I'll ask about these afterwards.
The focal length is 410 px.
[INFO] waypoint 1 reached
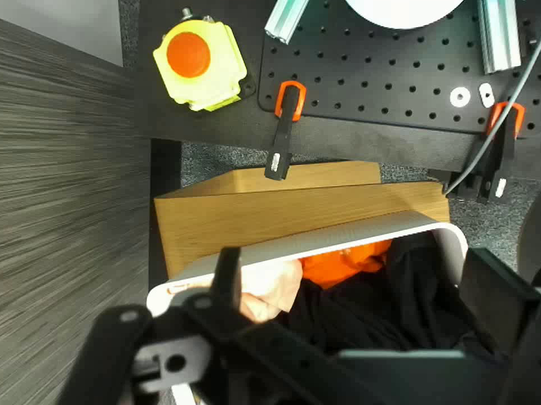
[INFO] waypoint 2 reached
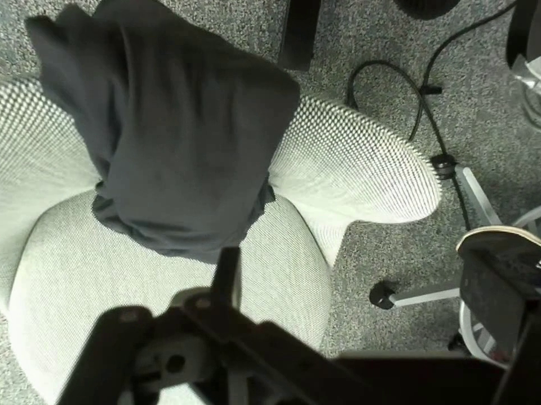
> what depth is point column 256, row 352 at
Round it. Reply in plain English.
Point column 256, row 352 appears at a camera distance of 3 inches.
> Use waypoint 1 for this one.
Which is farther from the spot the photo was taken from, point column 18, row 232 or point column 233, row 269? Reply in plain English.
Out of point column 18, row 232 and point column 233, row 269, the one further from the camera is point column 18, row 232.
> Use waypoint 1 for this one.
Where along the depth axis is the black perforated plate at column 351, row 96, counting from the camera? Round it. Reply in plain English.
Relative to the camera, the black perforated plate at column 351, row 96 sits at a depth of 18 inches.
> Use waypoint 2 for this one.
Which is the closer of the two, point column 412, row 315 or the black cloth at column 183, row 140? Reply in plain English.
Depth-wise, of point column 412, row 315 and the black cloth at column 183, row 140, the nearer is the black cloth at column 183, row 140.
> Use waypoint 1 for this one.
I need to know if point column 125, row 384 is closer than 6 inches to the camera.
yes
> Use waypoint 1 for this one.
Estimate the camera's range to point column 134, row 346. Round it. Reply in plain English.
Seen from the camera, point column 134, row 346 lies at a depth of 4 inches.
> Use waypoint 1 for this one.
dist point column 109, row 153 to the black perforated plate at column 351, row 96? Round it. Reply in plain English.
A straight line from point column 109, row 153 to the black perforated plate at column 351, row 96 would be 22 inches long.
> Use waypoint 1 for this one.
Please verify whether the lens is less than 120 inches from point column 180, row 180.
yes
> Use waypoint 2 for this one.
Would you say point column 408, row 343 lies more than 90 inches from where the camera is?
no
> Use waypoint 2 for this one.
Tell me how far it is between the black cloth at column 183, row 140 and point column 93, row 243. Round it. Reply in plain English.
The real-world distance between the black cloth at column 183, row 140 and point column 93, row 243 is approximately 11 inches.
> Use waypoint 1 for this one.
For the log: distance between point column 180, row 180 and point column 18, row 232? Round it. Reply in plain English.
The straight-line distance between point column 180, row 180 and point column 18, row 232 is 28 inches.
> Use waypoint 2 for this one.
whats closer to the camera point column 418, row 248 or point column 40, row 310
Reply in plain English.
Looking at point column 418, row 248 and point column 40, row 310, the camera sits closer to point column 40, row 310.
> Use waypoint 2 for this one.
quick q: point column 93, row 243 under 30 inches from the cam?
yes
